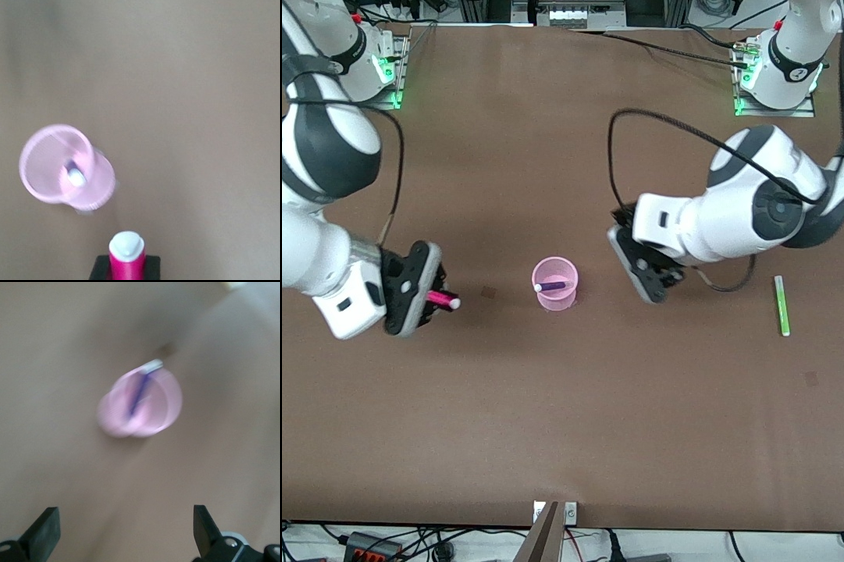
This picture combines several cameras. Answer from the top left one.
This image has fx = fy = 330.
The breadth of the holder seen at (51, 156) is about 82 millimeters.
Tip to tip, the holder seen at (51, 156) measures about 128 millimeters.
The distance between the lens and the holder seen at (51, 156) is 404 millimeters.
